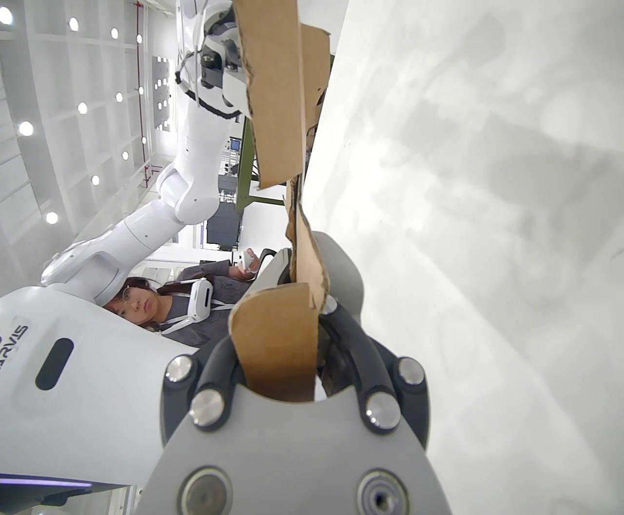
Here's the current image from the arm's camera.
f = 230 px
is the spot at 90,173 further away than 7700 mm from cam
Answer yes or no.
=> No.
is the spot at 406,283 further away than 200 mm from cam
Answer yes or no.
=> Yes.
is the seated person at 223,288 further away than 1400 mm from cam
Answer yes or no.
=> No.
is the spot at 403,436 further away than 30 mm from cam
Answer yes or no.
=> Yes.
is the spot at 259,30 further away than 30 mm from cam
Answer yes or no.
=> Yes.
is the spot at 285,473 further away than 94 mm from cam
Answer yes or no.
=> No.
